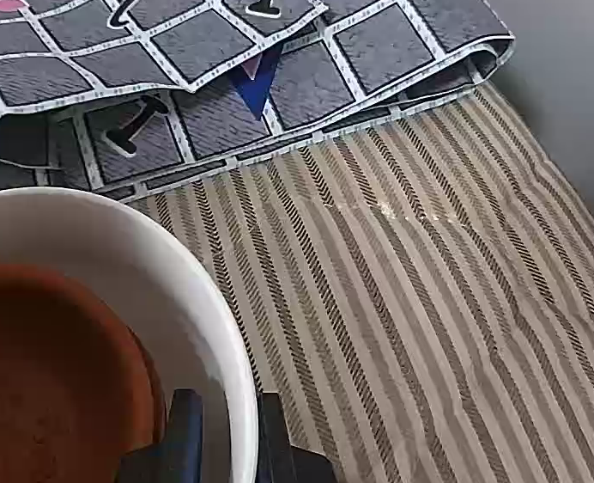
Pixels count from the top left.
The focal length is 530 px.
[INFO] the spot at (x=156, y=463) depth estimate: 8.7 centimeters
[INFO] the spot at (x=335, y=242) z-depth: 19.5 centimeters
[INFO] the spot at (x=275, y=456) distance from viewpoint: 8.8 centimeters
